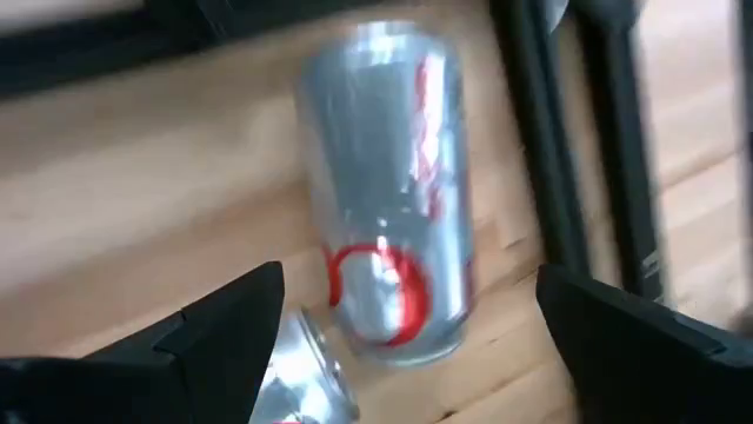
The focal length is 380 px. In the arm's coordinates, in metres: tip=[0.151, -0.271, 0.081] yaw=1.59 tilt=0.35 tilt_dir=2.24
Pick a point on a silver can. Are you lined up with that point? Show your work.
Silver can: pixel (388, 194)
Where the gripper would land: (382, 244)
Error right in the image: about 0.001 m
Error up in the image: about 0.020 m
Image right, in the arm's axes = (cos(yaw), sin(yaw)) = (cos(1.59), sin(1.59)) = (-0.019, 1.000)
Image up, in the arm's axes = (-sin(yaw), cos(yaw)) = (-1.000, -0.019)
Move = error right * image right + error up * image up = 0.001 * (-0.019, 1.000) + 0.020 * (-1.000, -0.019) = (-0.020, 0.001) m
Target = tip + move = (0.151, -0.271) + (-0.020, 0.001) = (0.131, -0.270) m
Distance to move = sqrt((-0.020)^2 + 0.001^2) = 0.02002 m
Lined up (within 0.02 m)? 0.02002 >= 0.02, so no
